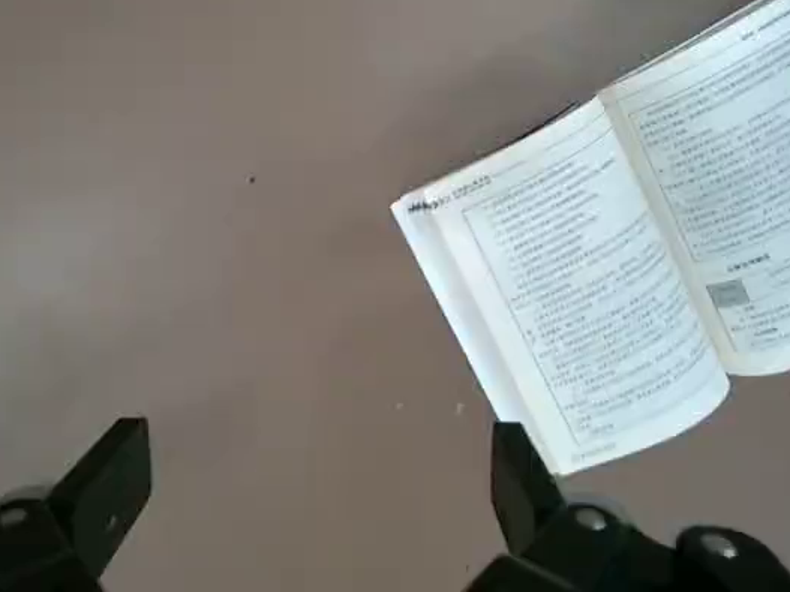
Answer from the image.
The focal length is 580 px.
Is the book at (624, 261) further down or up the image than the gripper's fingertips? Up.
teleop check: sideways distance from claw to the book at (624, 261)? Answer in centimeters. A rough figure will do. 19cm to the right.
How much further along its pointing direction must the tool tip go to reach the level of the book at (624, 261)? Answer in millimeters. 241mm.
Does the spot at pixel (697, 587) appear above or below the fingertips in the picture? Below.
